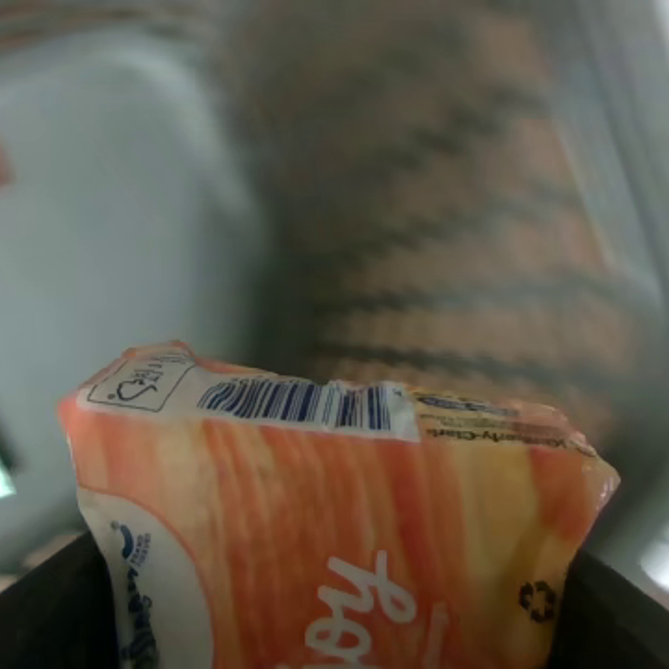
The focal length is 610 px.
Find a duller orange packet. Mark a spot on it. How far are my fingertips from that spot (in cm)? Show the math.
Where the fingertips would meet: pixel (312, 549), depth ≈ 9.5 cm
Duller orange packet: pixel (341, 523), depth ≈ 7.4 cm
Ahead = object depth − fingertip depth = 7.4 − 9.5 = -2.1 cm
Right of the fingertips ≈ 0.4 cm
Down from the fingertips ≈ -1.1 cm
Total distance = √(ahead² + right² + down²) = √((-2.1)² + 0.4² + (-1.1)²) = 2.4 cm
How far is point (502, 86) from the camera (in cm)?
20.4
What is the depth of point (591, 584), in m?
0.071
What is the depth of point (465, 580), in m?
0.075
